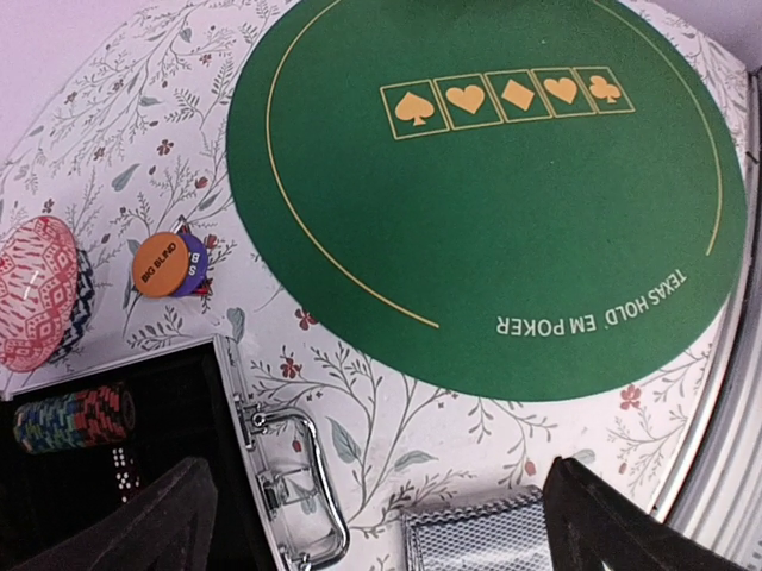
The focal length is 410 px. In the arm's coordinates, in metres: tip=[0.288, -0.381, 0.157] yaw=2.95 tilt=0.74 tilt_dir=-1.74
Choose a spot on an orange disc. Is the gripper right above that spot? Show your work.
Orange disc: at (160, 264)
Going straight down, the gripper lands at: (385, 435)
Gap right in the picture: about -0.155 m
Gap up in the picture: about 0.107 m
Picture right, in the arm's axes = (cos(yaw), sin(yaw)) = (cos(2.95), sin(2.95)) = (-0.982, 0.190)
Picture up, in the arm's axes = (-sin(yaw), cos(yaw)) = (-0.190, -0.982)
Move = gap right * picture right + gap up * picture up = -0.155 * (-0.982, 0.190) + 0.107 * (-0.190, -0.982) = (0.132, -0.135) m
Target = tip + move = (0.288, -0.381) + (0.132, -0.135) = (0.420, -0.516) m
Length of the move = sqrt(0.132^2 + (-0.135)^2) = 0.189 m
Lined up (within 0.02 m)? 0.189 >= 0.02, so no
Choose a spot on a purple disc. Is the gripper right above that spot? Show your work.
Purple disc: at (197, 250)
Going straight down, the gripper lands at: (385, 435)
Gap right in the picture: about -0.129 m
Gap up in the picture: about 0.120 m
Picture right, in the arm's axes = (cos(yaw), sin(yaw)) = (cos(2.95), sin(2.95)) = (-0.982, 0.190)
Picture up, in the arm's axes = (-sin(yaw), cos(yaw)) = (-0.190, -0.982)
Move = gap right * picture right + gap up * picture up = -0.129 * (-0.982, 0.190) + 0.120 * (-0.190, -0.982) = (0.104, -0.142) m
Target = tip + move = (0.288, -0.381) + (0.104, -0.142) = (0.392, -0.523) m
Length of the move = sqrt(0.104^2 + (-0.142)^2) = 0.176 m
Lined up (within 0.02 m)? 0.176 >= 0.02, so no
